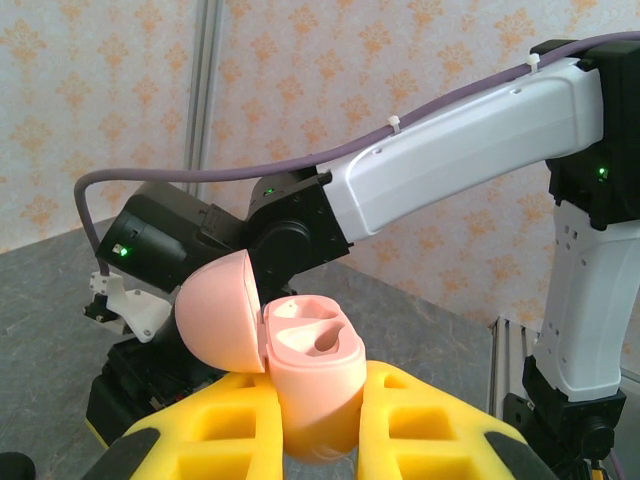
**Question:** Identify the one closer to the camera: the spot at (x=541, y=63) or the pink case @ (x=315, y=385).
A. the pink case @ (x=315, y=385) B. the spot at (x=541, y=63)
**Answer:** A. the pink case @ (x=315, y=385)

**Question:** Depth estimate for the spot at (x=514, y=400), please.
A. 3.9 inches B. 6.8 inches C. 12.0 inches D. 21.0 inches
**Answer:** D. 21.0 inches

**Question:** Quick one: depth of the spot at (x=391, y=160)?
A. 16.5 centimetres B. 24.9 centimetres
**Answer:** B. 24.9 centimetres

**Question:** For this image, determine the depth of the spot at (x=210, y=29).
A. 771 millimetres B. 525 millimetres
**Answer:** A. 771 millimetres

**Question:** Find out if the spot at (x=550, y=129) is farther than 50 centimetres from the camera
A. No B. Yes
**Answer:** A. No

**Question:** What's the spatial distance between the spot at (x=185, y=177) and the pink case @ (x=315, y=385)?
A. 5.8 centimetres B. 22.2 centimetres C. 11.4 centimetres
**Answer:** B. 22.2 centimetres

